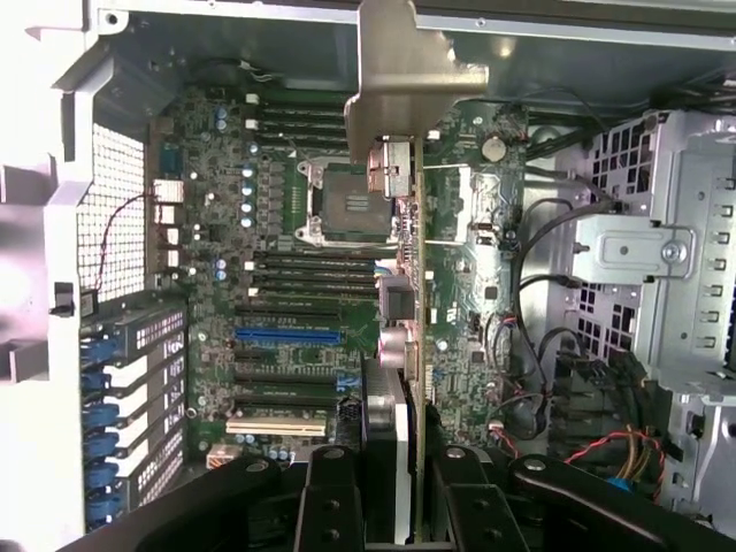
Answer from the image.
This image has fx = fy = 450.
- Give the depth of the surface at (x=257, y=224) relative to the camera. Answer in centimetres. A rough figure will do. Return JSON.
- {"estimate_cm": 38}
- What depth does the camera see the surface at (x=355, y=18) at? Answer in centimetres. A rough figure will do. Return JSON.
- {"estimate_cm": 23}
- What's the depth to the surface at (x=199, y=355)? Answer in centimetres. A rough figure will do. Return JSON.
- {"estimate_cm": 40}
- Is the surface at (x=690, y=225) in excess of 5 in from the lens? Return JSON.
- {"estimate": true}
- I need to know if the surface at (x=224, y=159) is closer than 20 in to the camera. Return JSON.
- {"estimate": true}
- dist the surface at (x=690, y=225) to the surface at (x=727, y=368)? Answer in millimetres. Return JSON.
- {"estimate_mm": 109}
